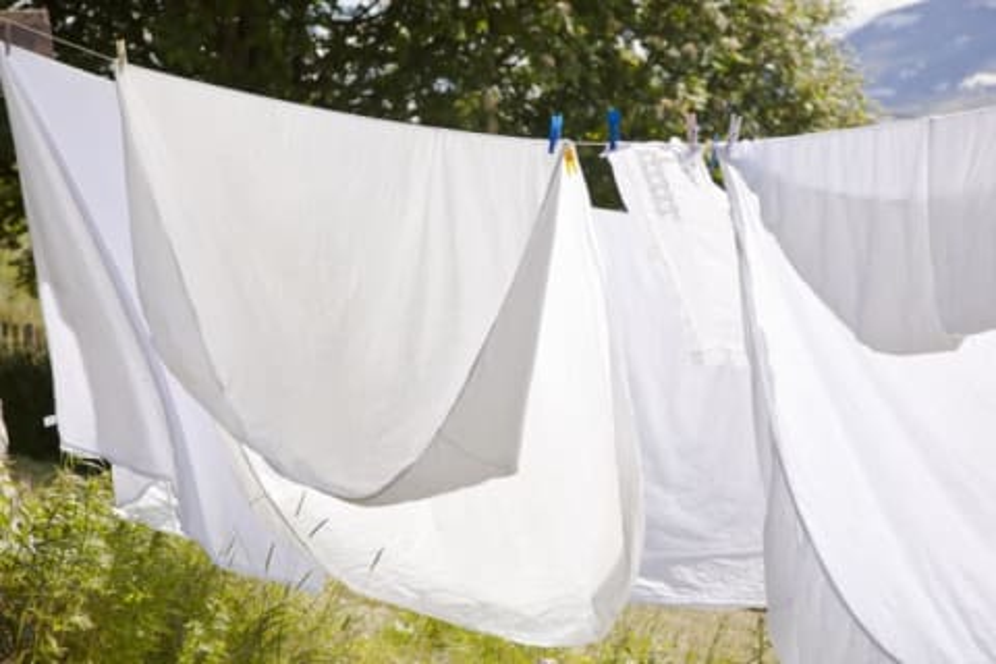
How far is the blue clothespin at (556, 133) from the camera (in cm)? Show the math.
Opposite edges: (557, 113), (553, 152)
Actual size ≈ 7.8 cm
Size in the image = √((557 - 553)² + (152 - 113)²) = 39 px
Focal length ≈ 1420 px
Distance from the camera = focal length × actual size / size in the image = 1420 × 7.8 / 39 = 284.0 cm
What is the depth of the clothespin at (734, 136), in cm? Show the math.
Opposite edges: (737, 114), (729, 153)
Actual size ≈ 7.8 cm
Size in the image = √((737 - 729)² + (153 - 114)²) = 40 px
Distance from the camera = focal length × actual size / size in the image = 1420 × 7.8 / 40 = 276.9 cm
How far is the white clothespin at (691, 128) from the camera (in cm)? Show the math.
Opposite edges: (691, 111), (693, 149)
Actual size ≈ 8.1 cm
Size in the image = √((693 - 691)² + (149 - 111)²) = 38 px
Distance from the camera = focal length × actual size / size in the image = 1420 × 8.1 / 38 = 302.7 cm
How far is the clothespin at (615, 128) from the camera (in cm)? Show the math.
Opposite edges: (613, 107), (613, 150)
Actual size ≈ 9.2 cm
Size in the image = 150 - 107 = 43 px
Distance from the camera = focal length × actual size / size in the image = 1420 × 9.2 / 43 = 303.8 cm
